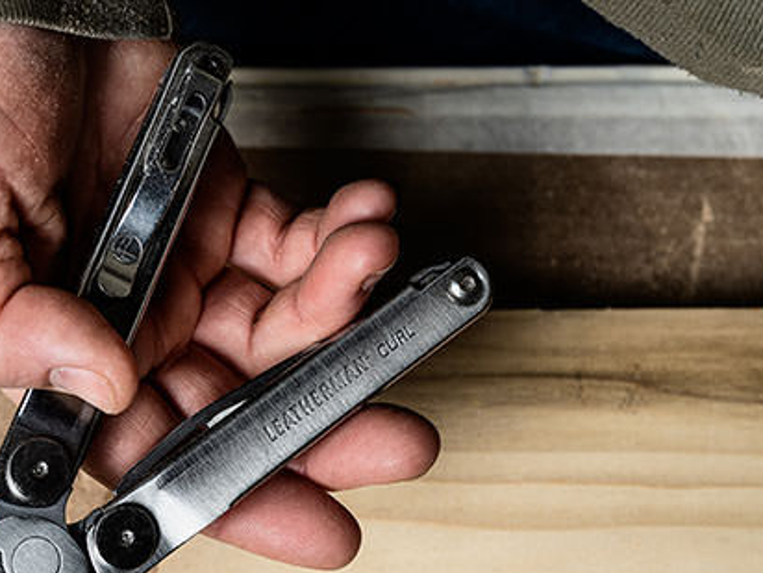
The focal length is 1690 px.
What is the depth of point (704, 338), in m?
0.394
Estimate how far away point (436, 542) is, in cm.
38.1
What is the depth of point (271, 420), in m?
0.345
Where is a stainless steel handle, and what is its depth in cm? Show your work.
Location: (275, 421)
Endpoints: (93, 559), (482, 269)
Size in pixels = sqrt((482 - 93)^2 + (559 - 269)^2) = 485 px
Physical size: about 9.9 cm
Depth = focal length * physical size / size in pixels = 1690 * 9.9 / 485 = 34.5 cm
